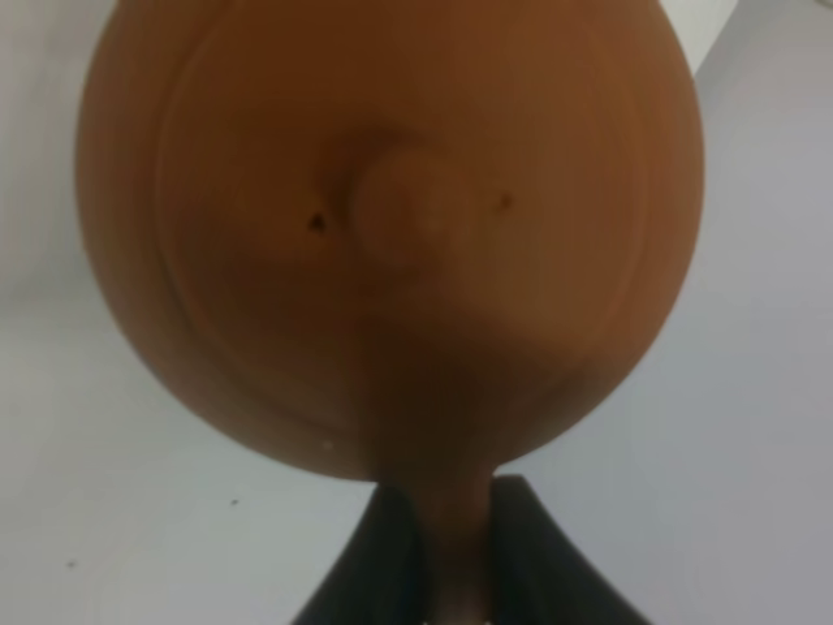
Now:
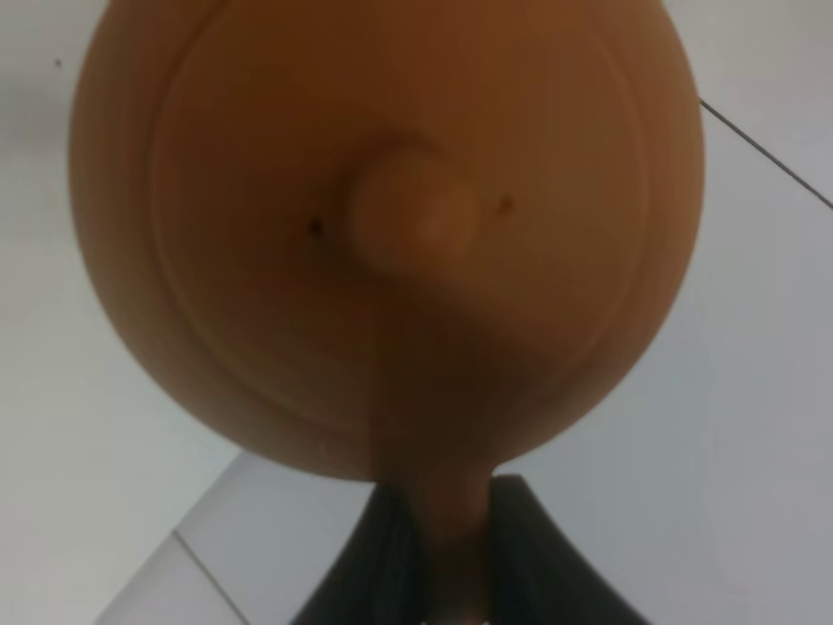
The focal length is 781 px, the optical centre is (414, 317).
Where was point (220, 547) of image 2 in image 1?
hidden
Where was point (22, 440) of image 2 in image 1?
[276, 489]
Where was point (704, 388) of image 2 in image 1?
out of view
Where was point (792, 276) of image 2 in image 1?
out of view
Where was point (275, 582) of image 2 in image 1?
hidden
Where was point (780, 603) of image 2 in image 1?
out of view
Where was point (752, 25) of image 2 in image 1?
out of view
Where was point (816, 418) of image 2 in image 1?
out of view
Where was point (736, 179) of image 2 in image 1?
out of view
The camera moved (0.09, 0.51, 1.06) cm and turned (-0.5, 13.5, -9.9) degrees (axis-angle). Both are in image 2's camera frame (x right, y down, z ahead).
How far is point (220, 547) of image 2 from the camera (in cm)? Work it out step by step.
Same point in image 1: hidden, so can't triangulate
Depth ~ 47.0 cm
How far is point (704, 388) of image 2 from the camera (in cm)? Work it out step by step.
Same point in image 1: out of view, so can't triangulate
Depth ~ 41.6 cm
